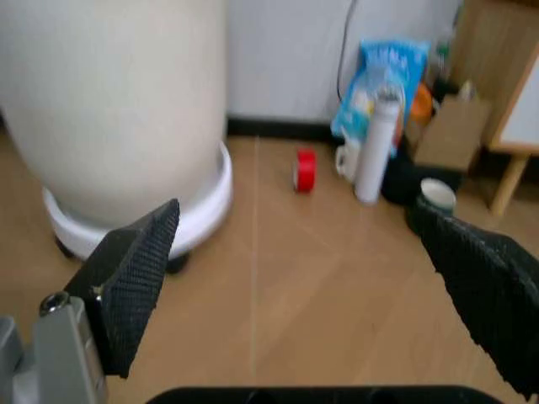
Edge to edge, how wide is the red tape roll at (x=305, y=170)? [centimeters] 5.8 cm.
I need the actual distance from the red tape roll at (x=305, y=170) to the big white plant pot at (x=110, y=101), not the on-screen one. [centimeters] 48.4 cm.
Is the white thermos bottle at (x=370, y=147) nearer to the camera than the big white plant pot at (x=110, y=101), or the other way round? The big white plant pot.
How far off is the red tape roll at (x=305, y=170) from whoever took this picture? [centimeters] 73.8 cm.
